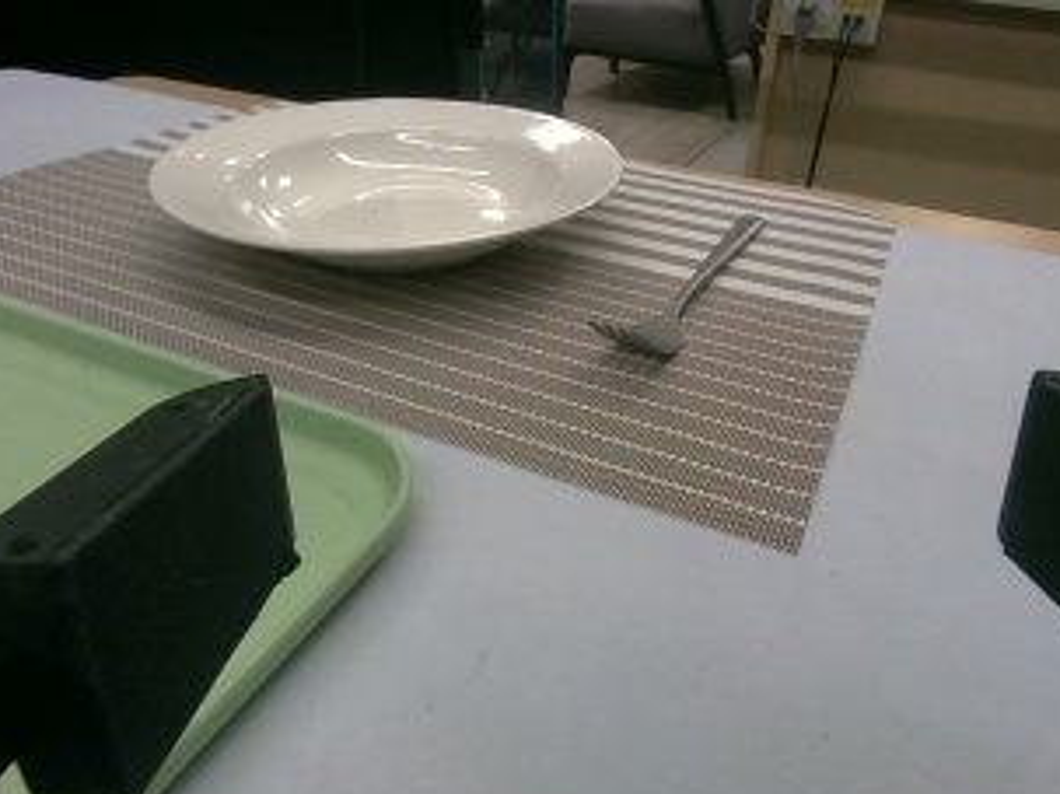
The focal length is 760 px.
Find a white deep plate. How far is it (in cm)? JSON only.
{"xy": [383, 183], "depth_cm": 40.6}
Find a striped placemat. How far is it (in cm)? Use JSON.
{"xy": [453, 351], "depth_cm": 29.0}
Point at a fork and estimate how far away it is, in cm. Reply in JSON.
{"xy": [655, 337], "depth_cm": 29.7}
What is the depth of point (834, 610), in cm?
19.5
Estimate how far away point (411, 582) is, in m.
0.199
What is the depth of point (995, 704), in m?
0.174
